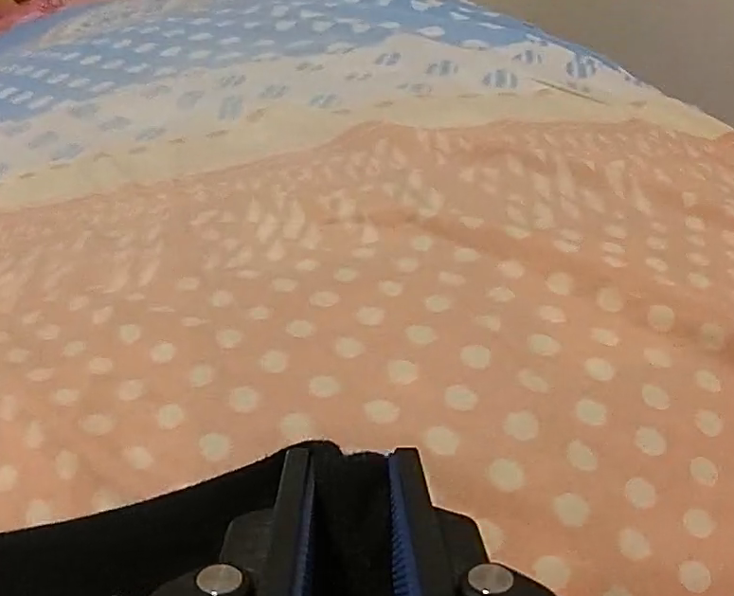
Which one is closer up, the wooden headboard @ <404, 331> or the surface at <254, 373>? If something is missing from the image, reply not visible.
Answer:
not visible
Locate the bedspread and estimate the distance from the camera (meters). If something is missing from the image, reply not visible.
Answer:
<434, 277>, 0.241 m
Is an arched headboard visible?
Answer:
no
